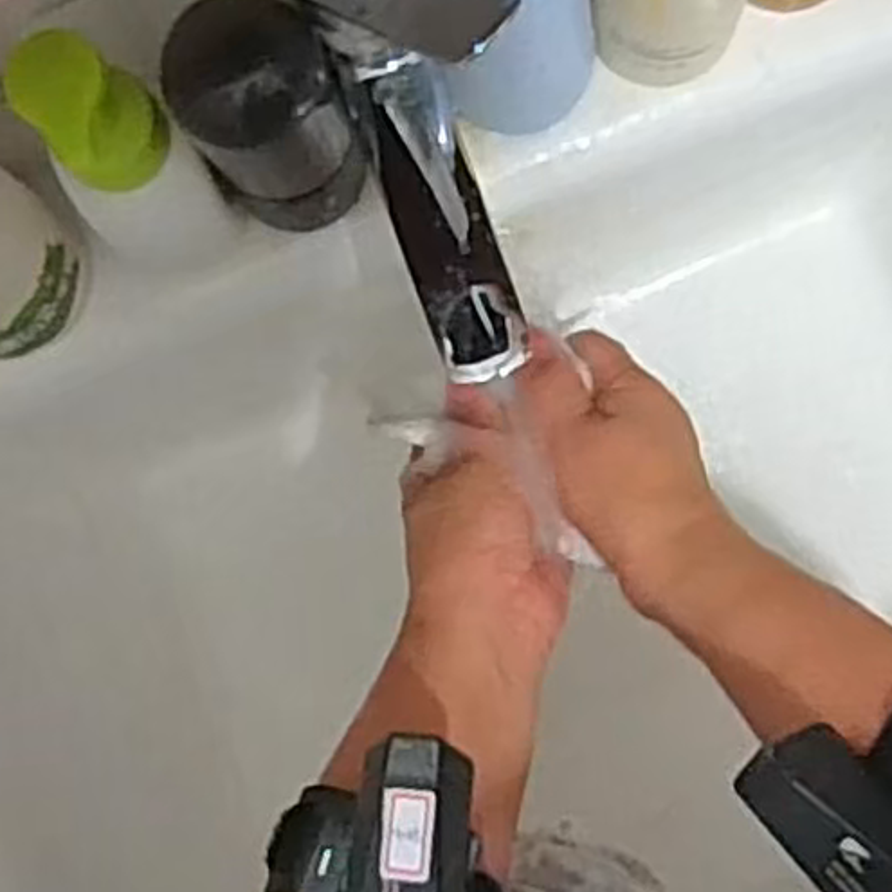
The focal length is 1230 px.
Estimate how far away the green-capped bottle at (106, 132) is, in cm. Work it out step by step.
Endpoints: (31, 33), (193, 264)
True size ≈ 11.2 cm
Size in pixels = sqrt((193 - 31)^2 + (264 - 33)^2) = 282 px
Distance from the camera = focal length * true size / size in pixels = 1230 * 11.2 / 282 = 48.9 cm
